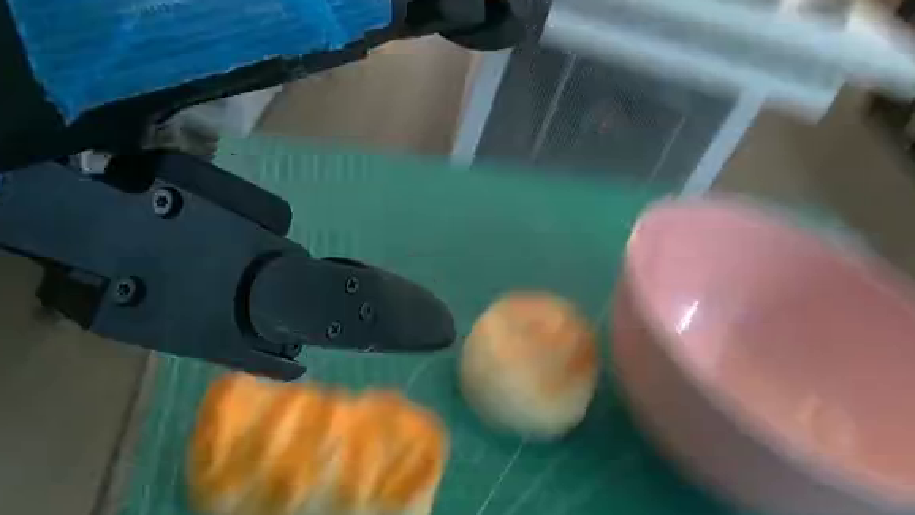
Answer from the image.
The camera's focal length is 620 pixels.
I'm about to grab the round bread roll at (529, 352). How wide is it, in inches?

3.1 inches.

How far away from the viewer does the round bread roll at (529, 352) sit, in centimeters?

33.1 centimeters.

